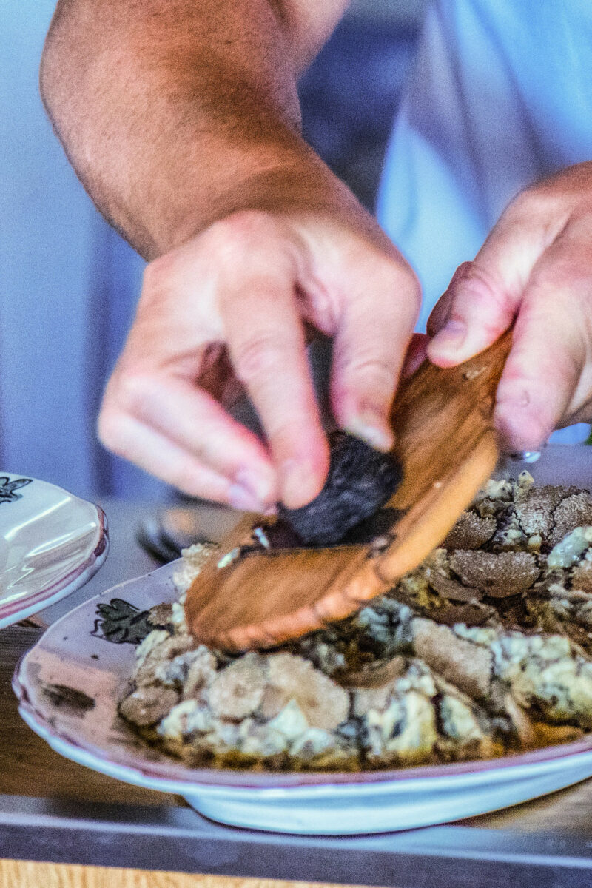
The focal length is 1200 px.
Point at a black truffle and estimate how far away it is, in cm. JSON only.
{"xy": [345, 491], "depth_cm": 44.3}
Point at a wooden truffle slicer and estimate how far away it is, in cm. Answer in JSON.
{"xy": [371, 568], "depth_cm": 40.9}
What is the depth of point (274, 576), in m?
0.427
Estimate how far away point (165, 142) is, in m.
0.619
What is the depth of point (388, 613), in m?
0.466
